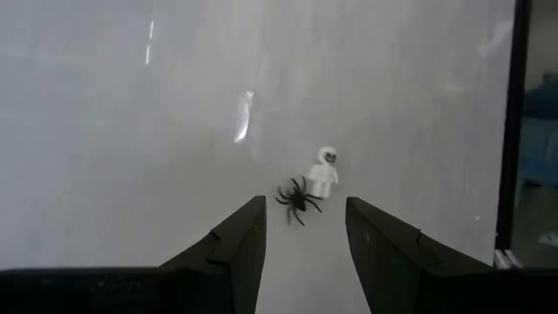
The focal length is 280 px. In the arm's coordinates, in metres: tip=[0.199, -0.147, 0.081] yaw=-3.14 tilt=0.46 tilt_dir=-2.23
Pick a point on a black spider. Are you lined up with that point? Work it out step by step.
Black spider: pixel (296, 201)
Where the gripper would land: (260, 189)
Offset right in the picture ≈ 0.026 m
Offset up in the picture ≈ -0.009 m
Picture right, in the arm's axes = (cos(yaw), sin(yaw)) = (cos(-3.14), sin(-3.14)) = (-1.000, -0.002)
Picture up, in the arm's axes = (-sin(yaw), cos(yaw)) = (0.002, -1.000)
Move = offset right × picture right + offset up × picture up = 0.026 × (-1.000, -0.002) + (-0.009) × (0.002, -1.000) = (-0.026, 0.009) m
Target = tip + move = (0.199, -0.147) + (-0.026, 0.009) = (0.173, -0.138) m
Distance to move = √((-0.026)² + 0.009²) = 0.028 m
Lined up (within 0.02 m)? 0.028 ≥ 0.02, so no
